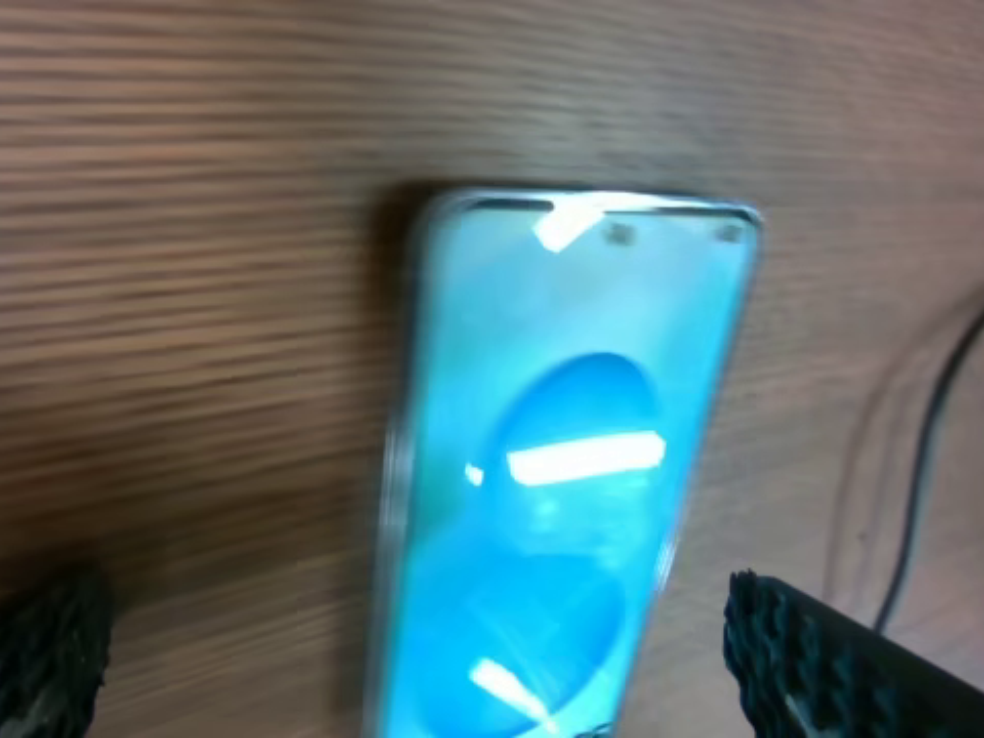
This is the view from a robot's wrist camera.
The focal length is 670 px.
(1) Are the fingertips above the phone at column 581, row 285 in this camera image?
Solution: No.
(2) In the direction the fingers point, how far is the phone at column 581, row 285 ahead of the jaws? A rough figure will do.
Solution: 3 centimeters ahead.
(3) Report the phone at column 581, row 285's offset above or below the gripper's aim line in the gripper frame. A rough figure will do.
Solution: It's 4 centimeters up.
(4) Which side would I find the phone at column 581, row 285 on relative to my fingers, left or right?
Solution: Right, that's it.
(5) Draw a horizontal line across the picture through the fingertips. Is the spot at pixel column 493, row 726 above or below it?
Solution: The spot at pixel column 493, row 726 appears below the fingertips in the picture.
